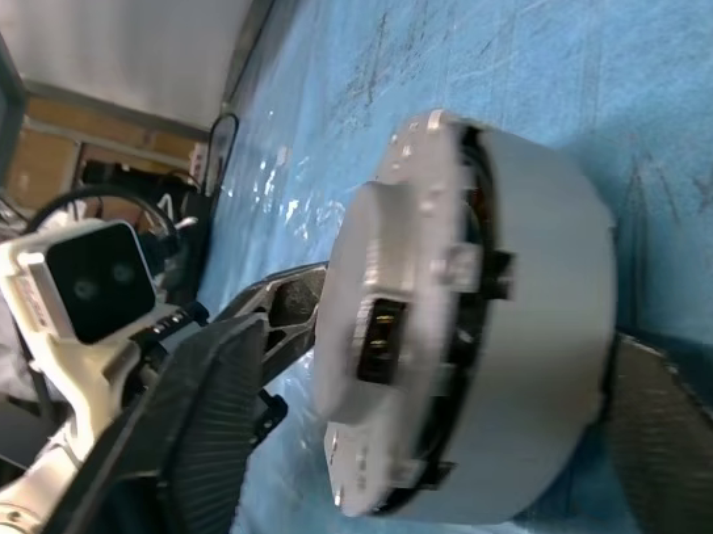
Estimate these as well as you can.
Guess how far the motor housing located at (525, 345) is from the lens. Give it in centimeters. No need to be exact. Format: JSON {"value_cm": 8}
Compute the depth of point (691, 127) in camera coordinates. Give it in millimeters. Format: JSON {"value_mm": 102}
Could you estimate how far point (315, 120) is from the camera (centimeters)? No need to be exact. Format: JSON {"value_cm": 38}
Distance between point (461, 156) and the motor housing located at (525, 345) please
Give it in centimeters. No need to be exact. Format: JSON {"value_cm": 4}
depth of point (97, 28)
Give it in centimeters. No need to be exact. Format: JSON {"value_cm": 85}
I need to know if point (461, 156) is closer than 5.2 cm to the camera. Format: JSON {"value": false}
